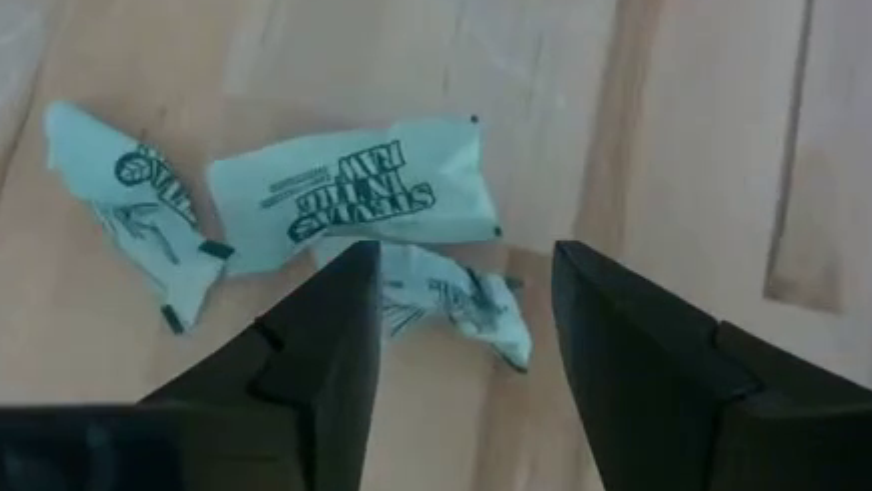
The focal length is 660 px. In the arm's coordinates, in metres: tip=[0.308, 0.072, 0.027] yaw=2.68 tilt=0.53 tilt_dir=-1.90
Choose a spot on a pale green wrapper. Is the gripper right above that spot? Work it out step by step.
Pale green wrapper: pixel (433, 289)
Going straight down, the gripper lands at: (479, 276)
Error right in the picture: about -0.010 m
Error up in the picture: about -0.003 m
Picture right, in the arm's axes = (cos(yaw), sin(yaw)) = (cos(2.68), sin(2.68)) = (-0.895, 0.445)
Picture up, in the arm's axes = (-sin(yaw), cos(yaw)) = (-0.445, -0.895)
Move = error right * picture right + error up * picture up = -0.010 * (-0.895, 0.445) + (-0.003) * (-0.445, -0.895) = (0.010, -0.002) m
Target = tip + move = (0.308, 0.072) + (0.010, -0.002) = (0.318, 0.070) m
Length of the move = sqrt(0.010^2 + (-0.002)^2) = 0.010 m
Lined up (within 0.02 m)? 0.010 < 0.02, so yes
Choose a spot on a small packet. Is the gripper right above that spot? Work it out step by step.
Small packet: pixel (117, 175)
Going straight down, the gripper lands at: (479, 276)
Error right in the picture: about -0.080 m
Error up in the picture: about 0.022 m
Picture right, in the arm's axes = (cos(yaw), sin(yaw)) = (cos(2.68), sin(2.68)) = (-0.895, 0.445)
Picture up, in the arm's axes = (-sin(yaw), cos(yaw)) = (-0.445, -0.895)
Move = error right * picture right + error up * picture up = -0.080 * (-0.895, 0.445) + 0.022 * (-0.445, -0.895) = (0.062, -0.055) m
Target = tip + move = (0.308, 0.072) + (0.062, -0.055) = (0.370, 0.017) m
Length of the move = sqrt(0.062^2 + (-0.055)^2) = 0.083 m
Lined up (within 0.02 m)? 0.083 >= 0.02, so no
